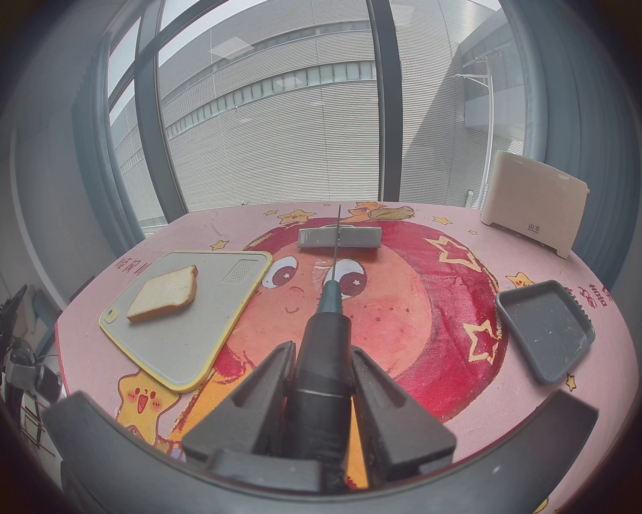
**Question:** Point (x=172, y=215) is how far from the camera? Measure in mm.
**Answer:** about 964mm

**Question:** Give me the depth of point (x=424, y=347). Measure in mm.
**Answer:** about 114mm

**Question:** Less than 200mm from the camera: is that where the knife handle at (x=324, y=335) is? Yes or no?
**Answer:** yes

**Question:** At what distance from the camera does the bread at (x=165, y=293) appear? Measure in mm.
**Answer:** about 165mm

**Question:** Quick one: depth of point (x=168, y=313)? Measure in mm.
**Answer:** about 154mm

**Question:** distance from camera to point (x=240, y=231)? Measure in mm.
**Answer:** about 332mm

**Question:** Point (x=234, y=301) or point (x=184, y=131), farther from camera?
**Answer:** point (x=184, y=131)

